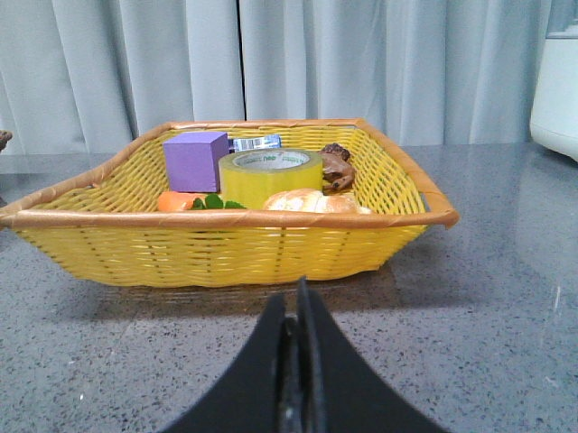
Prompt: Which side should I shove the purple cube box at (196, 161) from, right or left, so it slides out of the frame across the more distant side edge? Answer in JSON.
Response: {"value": "left"}

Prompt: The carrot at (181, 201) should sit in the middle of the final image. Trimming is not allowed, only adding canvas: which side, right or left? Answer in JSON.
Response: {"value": "left"}

